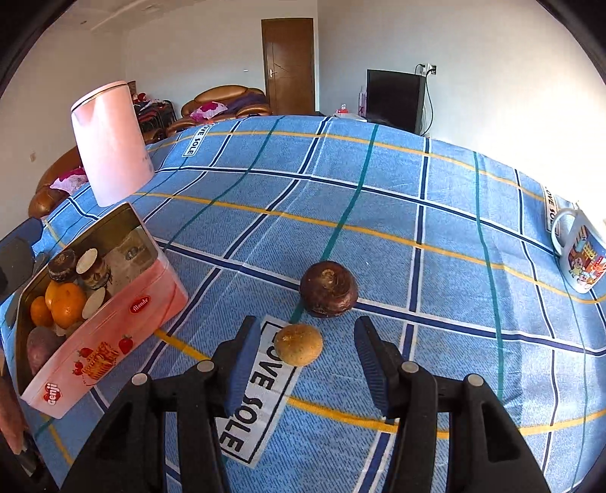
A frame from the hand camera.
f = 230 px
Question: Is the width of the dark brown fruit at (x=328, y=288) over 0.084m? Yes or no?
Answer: No.

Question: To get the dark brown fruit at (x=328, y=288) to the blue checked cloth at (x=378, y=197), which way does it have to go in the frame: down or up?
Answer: up

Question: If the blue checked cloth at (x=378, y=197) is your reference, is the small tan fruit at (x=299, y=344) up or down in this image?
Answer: down

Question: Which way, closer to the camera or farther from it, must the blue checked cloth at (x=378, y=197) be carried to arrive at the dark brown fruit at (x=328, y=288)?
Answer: closer

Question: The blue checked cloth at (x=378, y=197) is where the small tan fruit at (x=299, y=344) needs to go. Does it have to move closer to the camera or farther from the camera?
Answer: farther

